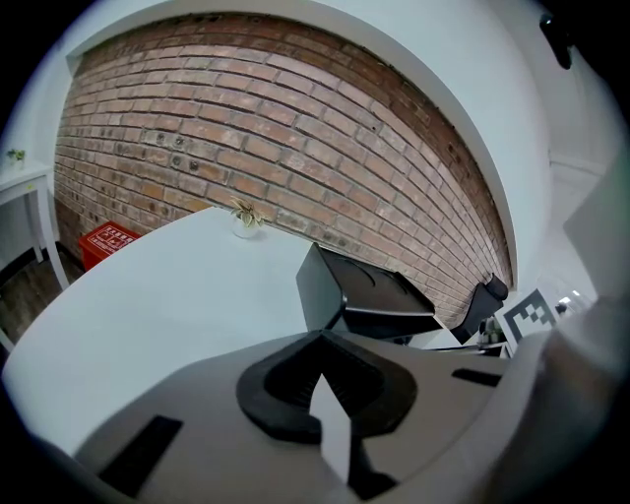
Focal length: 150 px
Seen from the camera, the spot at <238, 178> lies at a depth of 39 centimeters.
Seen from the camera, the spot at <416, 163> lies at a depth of 44 centimeters.
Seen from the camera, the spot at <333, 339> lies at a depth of 9 centimeters.
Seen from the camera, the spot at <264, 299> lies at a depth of 20 centimeters.
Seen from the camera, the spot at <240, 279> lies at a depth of 21 centimeters.
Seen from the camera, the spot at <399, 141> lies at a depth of 40 centimeters.
